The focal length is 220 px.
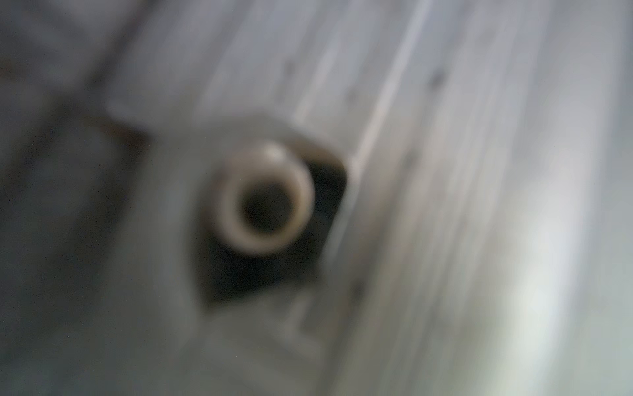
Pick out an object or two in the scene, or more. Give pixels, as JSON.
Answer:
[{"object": "ring", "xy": [265, 202]}]

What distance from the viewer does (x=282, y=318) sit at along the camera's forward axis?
0.07 m

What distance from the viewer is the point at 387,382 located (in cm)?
7.9

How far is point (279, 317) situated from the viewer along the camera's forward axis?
71 mm

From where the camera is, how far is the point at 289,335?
8.0 centimetres

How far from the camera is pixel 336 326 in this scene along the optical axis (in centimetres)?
8.2
